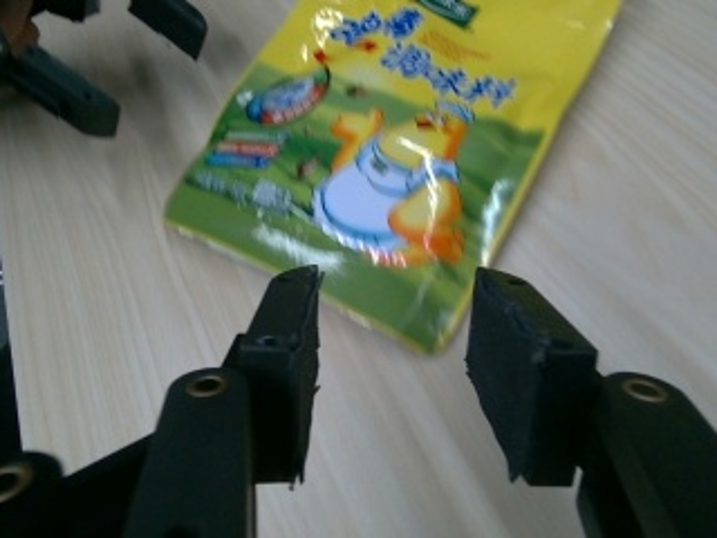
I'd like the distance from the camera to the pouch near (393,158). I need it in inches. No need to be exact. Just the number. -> 7
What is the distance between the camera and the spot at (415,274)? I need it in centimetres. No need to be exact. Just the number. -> 17
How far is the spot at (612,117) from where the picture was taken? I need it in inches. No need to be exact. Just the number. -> 8
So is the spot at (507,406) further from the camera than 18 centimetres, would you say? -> no
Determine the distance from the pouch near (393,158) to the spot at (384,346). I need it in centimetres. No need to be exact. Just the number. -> 7
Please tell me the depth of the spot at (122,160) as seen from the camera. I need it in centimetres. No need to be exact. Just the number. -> 26
